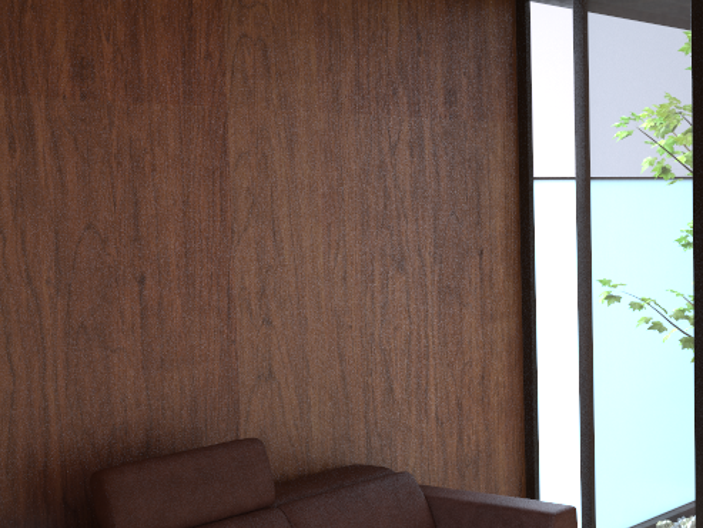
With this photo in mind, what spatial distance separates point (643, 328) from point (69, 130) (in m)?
2.48

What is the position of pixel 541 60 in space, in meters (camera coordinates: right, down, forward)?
(0.74, -0.80, 5.18)

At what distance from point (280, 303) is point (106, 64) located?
1.00 meters

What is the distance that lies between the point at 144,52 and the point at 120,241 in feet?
1.83

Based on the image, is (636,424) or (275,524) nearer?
(275,524)

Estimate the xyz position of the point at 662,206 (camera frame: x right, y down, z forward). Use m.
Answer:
(1.15, -0.21, 4.88)

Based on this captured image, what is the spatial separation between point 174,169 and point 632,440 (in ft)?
7.37

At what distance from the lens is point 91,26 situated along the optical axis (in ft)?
11.6

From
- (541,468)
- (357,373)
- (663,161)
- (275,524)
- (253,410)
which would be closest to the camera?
(275,524)

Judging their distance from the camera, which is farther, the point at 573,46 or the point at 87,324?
the point at 573,46

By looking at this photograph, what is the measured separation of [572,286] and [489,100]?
0.80m

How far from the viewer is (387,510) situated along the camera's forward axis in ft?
13.1

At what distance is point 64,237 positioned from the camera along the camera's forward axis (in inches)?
135

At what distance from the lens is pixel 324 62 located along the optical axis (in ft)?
14.1

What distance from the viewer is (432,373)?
477 cm

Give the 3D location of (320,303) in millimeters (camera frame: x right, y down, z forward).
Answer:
(-107, 133, 4274)

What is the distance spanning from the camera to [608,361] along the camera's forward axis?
504 centimetres

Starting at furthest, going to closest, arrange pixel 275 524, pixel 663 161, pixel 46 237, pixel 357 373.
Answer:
pixel 663 161
pixel 357 373
pixel 275 524
pixel 46 237

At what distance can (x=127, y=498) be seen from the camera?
3.29 meters

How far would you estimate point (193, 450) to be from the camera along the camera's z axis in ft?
11.7

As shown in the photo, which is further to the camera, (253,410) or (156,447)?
(253,410)

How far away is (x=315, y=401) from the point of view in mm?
4250

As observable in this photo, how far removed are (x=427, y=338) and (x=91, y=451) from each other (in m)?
1.63
